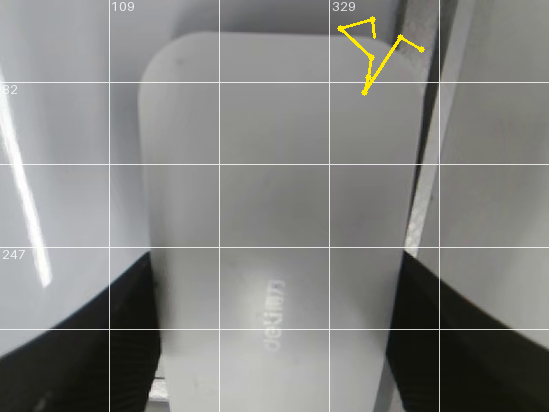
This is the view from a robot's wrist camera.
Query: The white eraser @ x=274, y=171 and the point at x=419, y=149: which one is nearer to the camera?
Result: The white eraser @ x=274, y=171.
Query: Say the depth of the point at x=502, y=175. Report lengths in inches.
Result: 5.2 in.
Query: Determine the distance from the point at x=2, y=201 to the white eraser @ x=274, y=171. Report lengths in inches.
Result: 4.0 in.
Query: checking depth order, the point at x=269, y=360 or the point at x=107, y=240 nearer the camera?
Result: The point at x=269, y=360.
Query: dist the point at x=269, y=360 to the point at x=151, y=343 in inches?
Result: 1.2 in.
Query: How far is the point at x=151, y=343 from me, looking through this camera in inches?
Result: 4.0 in.
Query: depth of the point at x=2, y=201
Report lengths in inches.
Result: 5.5 in.
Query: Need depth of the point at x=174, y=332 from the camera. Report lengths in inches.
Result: 4.2 in.
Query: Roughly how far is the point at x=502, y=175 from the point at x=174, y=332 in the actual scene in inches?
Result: 4.2 in.
